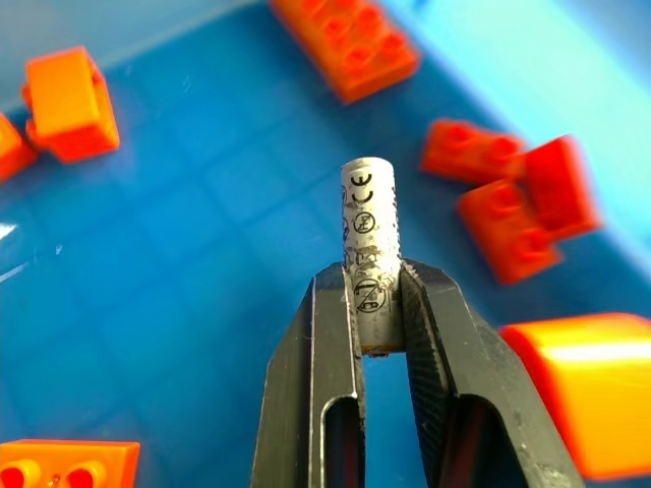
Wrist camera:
Question: Not the length, the width: how wide is the orange brick at 66,97 (cm)?
Answer: 2.7 cm.

Question: From the camera, how far is the orange brick at 66,97 (cm)?
Answer: 13.9 cm.

